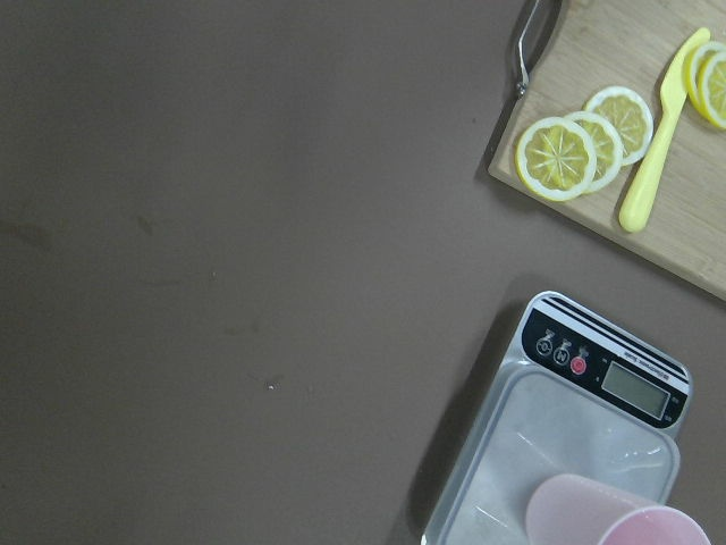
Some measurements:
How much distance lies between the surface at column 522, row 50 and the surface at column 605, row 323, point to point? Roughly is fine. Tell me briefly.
That's roughly 8 inches.
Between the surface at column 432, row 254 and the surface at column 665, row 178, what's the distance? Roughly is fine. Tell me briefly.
I'd say 7 inches.
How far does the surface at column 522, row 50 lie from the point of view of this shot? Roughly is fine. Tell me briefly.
I'd say 15 inches.
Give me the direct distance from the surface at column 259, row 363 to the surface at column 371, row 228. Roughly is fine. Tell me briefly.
Best guess: 5 inches.
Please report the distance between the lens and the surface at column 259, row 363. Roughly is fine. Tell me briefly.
It's roughly 14 inches from the lens.
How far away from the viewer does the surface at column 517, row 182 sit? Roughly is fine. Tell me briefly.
Somewhere near 15 inches.
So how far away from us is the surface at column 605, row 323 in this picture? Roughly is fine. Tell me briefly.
15 inches.
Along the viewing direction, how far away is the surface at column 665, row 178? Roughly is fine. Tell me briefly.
Approximately 16 inches.
